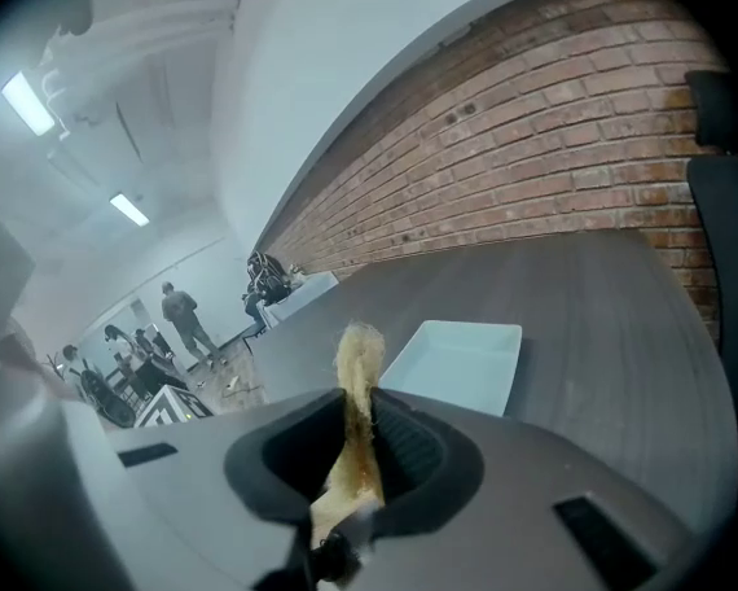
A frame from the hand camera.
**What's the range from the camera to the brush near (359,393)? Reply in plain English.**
Relative to the camera, the brush near (359,393) sits at a depth of 10.2 cm.

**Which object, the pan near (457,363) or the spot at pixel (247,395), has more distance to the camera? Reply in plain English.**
As for the pan near (457,363) and the spot at pixel (247,395), the farther away is the spot at pixel (247,395).

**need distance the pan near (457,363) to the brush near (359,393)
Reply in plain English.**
The distance separating the pan near (457,363) and the brush near (359,393) is roughly 22.5 cm.

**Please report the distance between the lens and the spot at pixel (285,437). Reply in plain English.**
The distance from the camera to the spot at pixel (285,437) is 6.0 cm.

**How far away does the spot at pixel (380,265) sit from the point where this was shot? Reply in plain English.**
The spot at pixel (380,265) has a depth from the camera of 100.6 cm.

